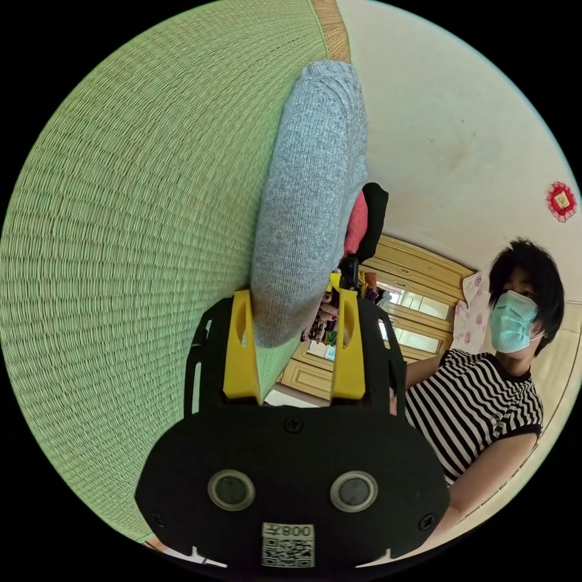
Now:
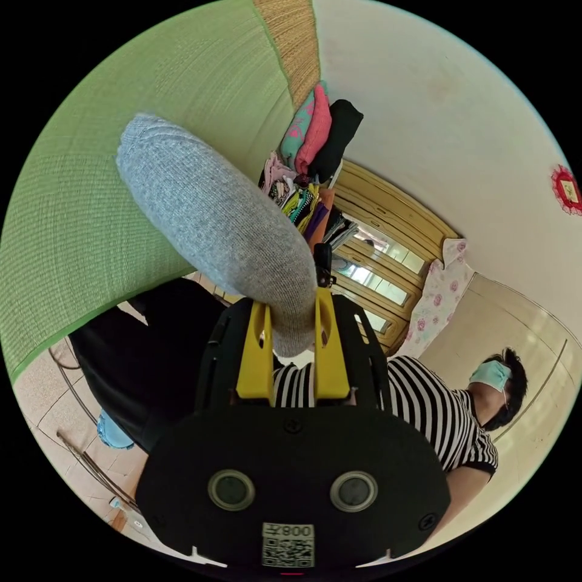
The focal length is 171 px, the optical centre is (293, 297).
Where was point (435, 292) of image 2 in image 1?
[464, 331]
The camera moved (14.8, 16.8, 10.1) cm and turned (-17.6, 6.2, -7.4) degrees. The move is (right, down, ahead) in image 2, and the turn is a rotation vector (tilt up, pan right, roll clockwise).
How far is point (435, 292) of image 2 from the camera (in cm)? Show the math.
Match in image 1: (464, 331)
Lens distortion: too large to triangulate
Estimated depth ≈ 115.1 cm
